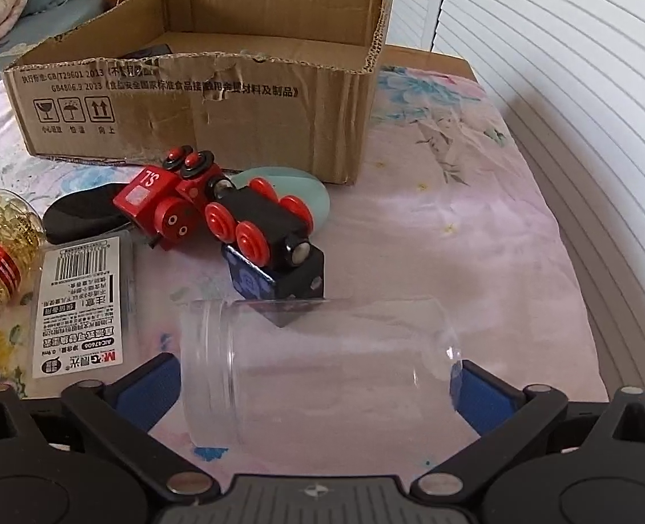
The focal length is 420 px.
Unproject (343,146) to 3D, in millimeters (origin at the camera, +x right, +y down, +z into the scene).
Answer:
(11, -63, 226)

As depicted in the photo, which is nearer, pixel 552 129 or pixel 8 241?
pixel 8 241

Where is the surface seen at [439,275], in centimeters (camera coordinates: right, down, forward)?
(5.9, 0.7, 21.1)

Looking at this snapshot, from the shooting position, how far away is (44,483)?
0.048 meters

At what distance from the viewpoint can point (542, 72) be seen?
1.401 ft

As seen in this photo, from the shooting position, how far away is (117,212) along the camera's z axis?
0.210 m

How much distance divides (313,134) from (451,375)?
0.502ft

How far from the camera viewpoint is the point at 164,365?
114 millimetres

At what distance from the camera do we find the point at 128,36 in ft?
1.131

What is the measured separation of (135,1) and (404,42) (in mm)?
777

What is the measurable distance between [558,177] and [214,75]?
393 millimetres

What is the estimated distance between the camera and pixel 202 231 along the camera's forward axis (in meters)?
0.222

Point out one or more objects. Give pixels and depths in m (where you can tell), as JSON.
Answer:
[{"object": "pale green disc", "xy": [297, 190]}, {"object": "clear plastic jar", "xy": [325, 373]}, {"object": "red toy train", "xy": [171, 202], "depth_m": 0.185}, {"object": "black train car", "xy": [268, 230], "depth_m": 0.163}]

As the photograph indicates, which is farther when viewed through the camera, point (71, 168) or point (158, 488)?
point (71, 168)

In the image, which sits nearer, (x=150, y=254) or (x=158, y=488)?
(x=158, y=488)

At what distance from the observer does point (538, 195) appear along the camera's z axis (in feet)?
0.875

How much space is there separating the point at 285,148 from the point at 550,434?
0.200 meters

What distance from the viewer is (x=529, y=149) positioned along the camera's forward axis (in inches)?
18.78
